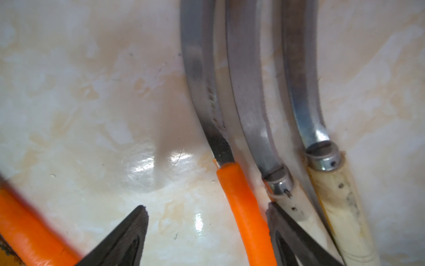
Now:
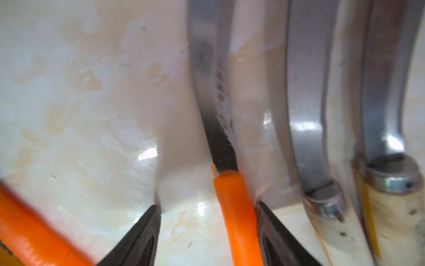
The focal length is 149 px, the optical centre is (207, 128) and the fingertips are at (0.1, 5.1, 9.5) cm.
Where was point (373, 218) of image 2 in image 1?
[320, 197]
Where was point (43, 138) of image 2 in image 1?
[48, 140]
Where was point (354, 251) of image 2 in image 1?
[305, 223]
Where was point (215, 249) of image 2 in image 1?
[199, 239]
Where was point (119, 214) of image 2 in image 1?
[111, 209]
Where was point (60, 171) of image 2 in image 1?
[60, 169]
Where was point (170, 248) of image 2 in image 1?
[157, 241]
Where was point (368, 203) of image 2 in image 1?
[314, 184]
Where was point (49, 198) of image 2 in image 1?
[48, 196]
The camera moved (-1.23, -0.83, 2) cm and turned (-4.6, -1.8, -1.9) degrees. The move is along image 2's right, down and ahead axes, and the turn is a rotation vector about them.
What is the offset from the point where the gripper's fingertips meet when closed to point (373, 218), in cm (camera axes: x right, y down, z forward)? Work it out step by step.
Match in image 1: (320, 197)
Lens distortion: small
Corrected for the turn = (320, 197) rotated by (4.6, 1.8, 1.9) degrees = (321, 188)
Shift in x = 321 - 373 = -52 px
Pixels from centre = 321 - 207 = 114 px
Depth = (focal length * move right - pixels from centre * move ahead) / shift = (149 * (-1.23) - 114 * 2) / (-52) = (-183.27 - 228) / (-52) = -411.27 / (-52) = 7.9 cm
Right of the camera ~ 8.8 cm
Down from the camera ~ 4.4 cm
Offset = (right, down, depth) - fingertips = (8.8, 4.4, 7.9) - (0.1, 5.1, 9.5) = (8.7, -0.7, -1.6) cm
Between the fingers? no
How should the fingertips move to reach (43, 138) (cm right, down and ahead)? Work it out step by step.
Match in image 1: (48, 140)
Lens distortion: small
Corrected for the turn = (48, 140) rotated by (4.6, 1.8, 1.9) degrees = (58, 123)
Shift in x = 58 - 43 = 15 px
Pixels from centre = 58 - 207 = -149 px
Depth = (focal length * move right - pixels from centre * move ahead) / shift = (149 * (-1.23) - (-149) * 2) / 15 = (-183.27 - (-298)) / 15 = 114.73 / 15 = 7.6 cm
Right of the camera = (x - centre x) * depth / focal length = (43 - 207) * 7.6 / 149 = -8.4 cm
Down from the camera = (y - centre y) * depth / focal length = (138 - 128) * 7.6 / 149 = 0.5 cm
Offset = (right, down, depth) - fingertips = (-8.4, 0.5, 7.6) - (0.1, 5.1, 9.5) = (-8.5, -4.6, -1.9) cm
Between the fingers? no
